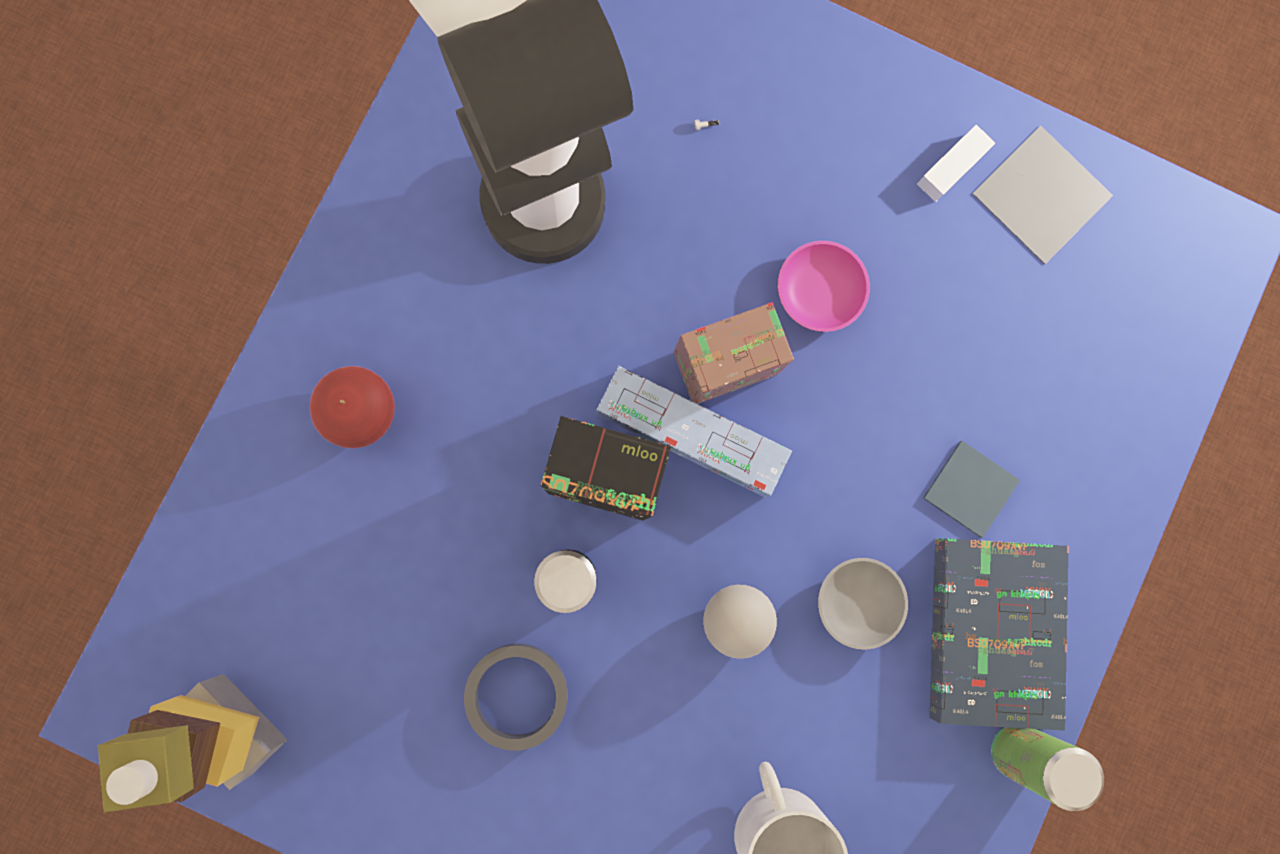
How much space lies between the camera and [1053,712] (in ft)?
3.43

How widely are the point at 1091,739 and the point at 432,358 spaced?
59.04 inches

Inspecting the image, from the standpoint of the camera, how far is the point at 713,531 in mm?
1086

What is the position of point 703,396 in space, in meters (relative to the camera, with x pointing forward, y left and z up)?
(1.042, -0.060, 0.029)

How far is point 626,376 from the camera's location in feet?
3.47

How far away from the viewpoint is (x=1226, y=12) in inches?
84.43

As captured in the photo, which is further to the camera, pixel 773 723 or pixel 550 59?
pixel 773 723

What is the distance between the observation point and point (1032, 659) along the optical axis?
1051 mm

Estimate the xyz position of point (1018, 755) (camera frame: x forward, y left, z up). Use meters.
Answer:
(1.006, -0.346, -0.300)

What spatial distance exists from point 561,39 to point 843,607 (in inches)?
24.42

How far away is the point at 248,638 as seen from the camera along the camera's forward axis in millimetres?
1057

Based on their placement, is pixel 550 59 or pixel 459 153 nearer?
pixel 550 59

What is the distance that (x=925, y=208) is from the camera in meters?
1.13

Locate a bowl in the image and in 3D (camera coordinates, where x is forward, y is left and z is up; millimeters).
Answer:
[823, 286], at (1111, -185, 142)

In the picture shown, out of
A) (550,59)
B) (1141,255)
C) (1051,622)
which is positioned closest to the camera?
(550,59)

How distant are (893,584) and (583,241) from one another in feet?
1.48

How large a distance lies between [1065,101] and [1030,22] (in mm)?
169

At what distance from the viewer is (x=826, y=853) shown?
1.04 meters
